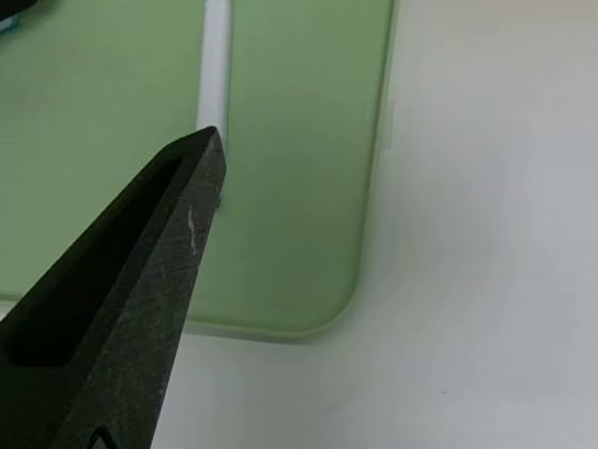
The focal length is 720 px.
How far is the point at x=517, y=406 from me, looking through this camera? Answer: Approximately 35.2 cm
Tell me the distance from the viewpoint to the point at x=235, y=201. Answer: Approximately 41.1 cm
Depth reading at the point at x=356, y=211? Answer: Approximately 39.4 cm
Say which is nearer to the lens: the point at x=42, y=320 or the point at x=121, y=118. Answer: The point at x=42, y=320
